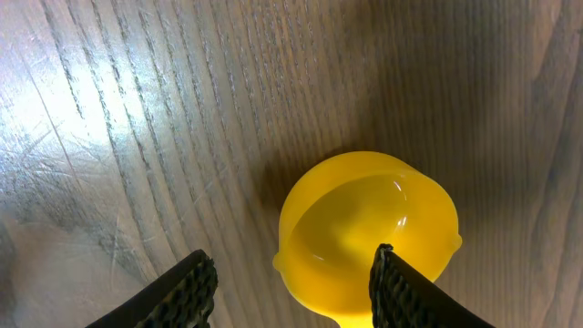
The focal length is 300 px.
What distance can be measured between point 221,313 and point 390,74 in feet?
0.42

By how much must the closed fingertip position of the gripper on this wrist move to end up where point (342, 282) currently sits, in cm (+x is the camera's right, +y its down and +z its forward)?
(2.2, 1.7, 3.1)

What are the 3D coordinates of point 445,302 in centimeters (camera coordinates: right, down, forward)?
(3.3, 3.0, 6.3)

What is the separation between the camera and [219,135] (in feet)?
0.37

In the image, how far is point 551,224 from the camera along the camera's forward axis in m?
0.15

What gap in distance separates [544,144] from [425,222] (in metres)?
0.07

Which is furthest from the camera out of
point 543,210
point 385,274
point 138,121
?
point 543,210

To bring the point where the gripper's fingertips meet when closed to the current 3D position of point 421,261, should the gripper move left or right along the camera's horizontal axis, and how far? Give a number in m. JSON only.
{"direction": "right", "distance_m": 0.053}

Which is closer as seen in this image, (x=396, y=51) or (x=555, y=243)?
(x=396, y=51)

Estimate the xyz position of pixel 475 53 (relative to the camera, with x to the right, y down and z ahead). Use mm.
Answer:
(73, -45, 118)

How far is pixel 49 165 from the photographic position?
10.8 centimetres

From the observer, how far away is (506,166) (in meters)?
0.14

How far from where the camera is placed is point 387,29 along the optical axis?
0.362 feet

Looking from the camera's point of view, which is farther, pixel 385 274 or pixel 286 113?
pixel 286 113

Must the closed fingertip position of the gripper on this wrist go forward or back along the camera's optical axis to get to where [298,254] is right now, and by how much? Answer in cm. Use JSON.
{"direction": "forward", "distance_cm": 2.7}

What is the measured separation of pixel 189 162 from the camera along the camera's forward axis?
0.11m

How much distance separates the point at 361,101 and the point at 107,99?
0.09 meters

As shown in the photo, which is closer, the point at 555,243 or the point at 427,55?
the point at 427,55

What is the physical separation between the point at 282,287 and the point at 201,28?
0.370ft

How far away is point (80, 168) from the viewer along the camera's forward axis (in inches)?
4.30

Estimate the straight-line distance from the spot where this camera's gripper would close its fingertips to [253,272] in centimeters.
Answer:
4.3

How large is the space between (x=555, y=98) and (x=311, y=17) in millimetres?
114

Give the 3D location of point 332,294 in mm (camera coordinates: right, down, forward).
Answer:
(16, 53, 121)

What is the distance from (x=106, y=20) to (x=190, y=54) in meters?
0.03

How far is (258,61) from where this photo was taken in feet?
0.35

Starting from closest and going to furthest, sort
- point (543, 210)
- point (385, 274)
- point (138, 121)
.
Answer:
point (385, 274), point (138, 121), point (543, 210)

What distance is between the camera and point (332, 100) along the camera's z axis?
115 mm
